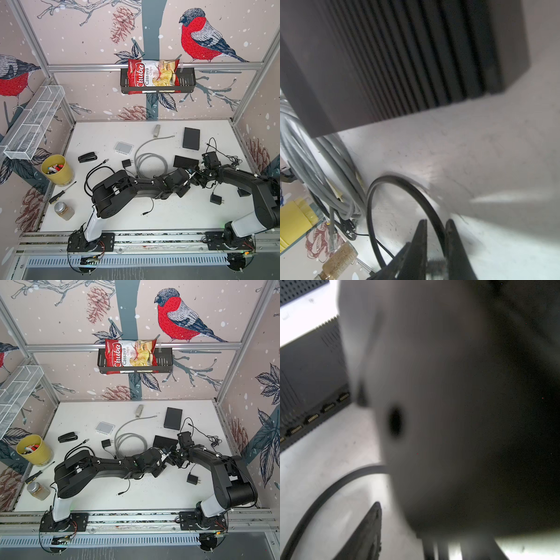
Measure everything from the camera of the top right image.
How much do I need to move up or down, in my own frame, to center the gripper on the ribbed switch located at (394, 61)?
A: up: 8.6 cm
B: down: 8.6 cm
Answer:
A
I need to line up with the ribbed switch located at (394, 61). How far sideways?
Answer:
left: 1.0 cm
